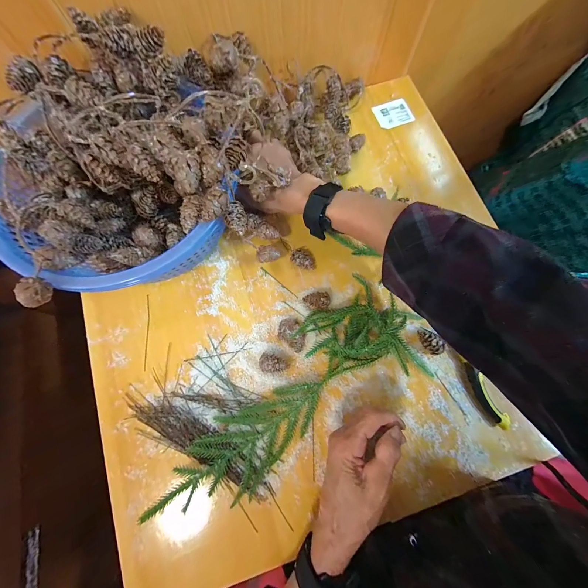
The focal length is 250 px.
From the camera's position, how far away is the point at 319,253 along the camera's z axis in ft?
1.20

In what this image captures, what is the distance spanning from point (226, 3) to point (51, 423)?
71.4cm

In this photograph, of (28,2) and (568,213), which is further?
(568,213)

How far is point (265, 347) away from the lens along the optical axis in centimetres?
33.1

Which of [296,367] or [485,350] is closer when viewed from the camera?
[485,350]

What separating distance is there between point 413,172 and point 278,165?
220 mm

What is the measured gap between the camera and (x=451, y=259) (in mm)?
209

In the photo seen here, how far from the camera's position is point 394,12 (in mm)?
353

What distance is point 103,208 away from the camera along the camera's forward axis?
308mm

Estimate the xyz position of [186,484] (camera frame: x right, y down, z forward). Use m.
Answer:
(-0.115, 0.204, 0.272)

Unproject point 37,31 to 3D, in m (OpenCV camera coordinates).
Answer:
(-0.273, -0.279, 0.271)

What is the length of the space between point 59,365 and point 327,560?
60.1 centimetres

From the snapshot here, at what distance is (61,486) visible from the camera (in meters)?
0.46

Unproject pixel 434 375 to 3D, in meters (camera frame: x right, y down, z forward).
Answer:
(0.180, 0.104, 0.325)

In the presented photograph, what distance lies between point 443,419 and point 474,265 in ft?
0.70

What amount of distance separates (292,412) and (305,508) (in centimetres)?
10.6

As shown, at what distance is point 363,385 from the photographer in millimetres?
322

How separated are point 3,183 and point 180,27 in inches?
10.65

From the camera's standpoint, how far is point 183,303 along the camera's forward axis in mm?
347

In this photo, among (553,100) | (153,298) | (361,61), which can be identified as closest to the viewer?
(153,298)

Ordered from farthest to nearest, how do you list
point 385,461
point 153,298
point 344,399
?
point 153,298
point 344,399
point 385,461

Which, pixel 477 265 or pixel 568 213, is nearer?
pixel 477 265

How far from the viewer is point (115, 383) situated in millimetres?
323
